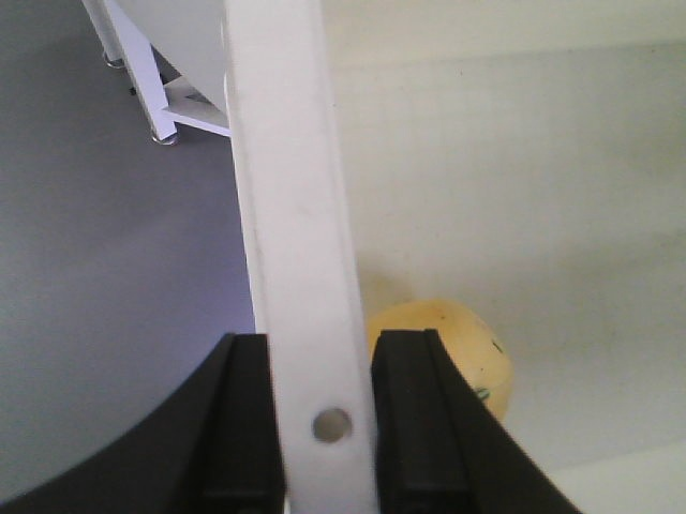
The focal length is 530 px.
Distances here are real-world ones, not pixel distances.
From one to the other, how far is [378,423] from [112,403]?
1.114m

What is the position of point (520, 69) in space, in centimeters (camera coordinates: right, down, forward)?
(11.8, -10.2, 33.1)

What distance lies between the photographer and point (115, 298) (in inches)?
45.40

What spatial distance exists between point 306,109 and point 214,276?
110.6cm

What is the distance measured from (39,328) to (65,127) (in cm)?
45.6

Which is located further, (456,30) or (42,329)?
(42,329)

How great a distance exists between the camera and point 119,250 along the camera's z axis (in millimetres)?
1185

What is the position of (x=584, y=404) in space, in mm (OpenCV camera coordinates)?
(158, 106, 332)

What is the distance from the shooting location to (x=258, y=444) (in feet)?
0.264

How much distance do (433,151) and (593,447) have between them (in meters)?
0.207

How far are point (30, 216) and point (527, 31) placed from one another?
3.765 ft

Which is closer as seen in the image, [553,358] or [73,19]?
[553,358]

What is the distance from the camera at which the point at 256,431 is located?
3.27 inches

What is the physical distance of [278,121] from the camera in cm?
9.1

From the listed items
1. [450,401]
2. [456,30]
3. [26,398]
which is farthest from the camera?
[26,398]

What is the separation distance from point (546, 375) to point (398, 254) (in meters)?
0.120

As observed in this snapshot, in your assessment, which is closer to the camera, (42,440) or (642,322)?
(642,322)

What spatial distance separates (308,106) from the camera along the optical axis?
0.092 meters

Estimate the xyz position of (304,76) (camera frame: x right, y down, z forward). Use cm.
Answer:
(-0.4, -2.8, 9.3)

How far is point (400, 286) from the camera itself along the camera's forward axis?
31.3 cm

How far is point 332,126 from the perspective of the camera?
3.59 inches

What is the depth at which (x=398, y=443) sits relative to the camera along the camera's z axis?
2.93 inches

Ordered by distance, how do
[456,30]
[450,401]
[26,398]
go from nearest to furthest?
[450,401]
[456,30]
[26,398]
